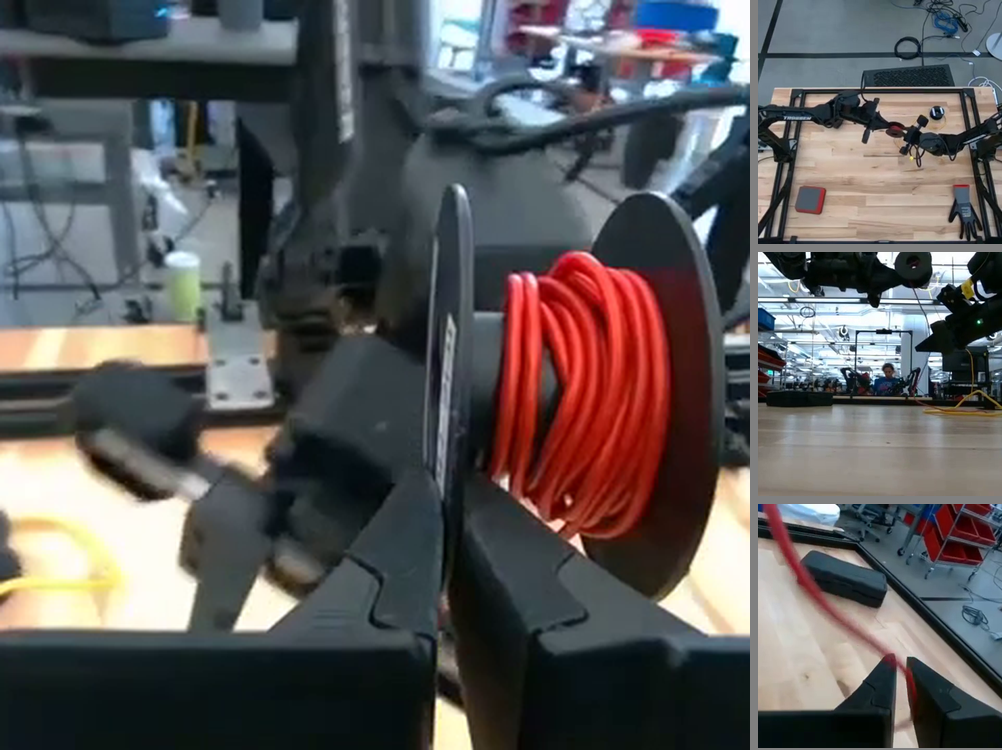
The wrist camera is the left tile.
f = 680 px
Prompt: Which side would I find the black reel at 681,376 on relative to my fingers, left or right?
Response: right

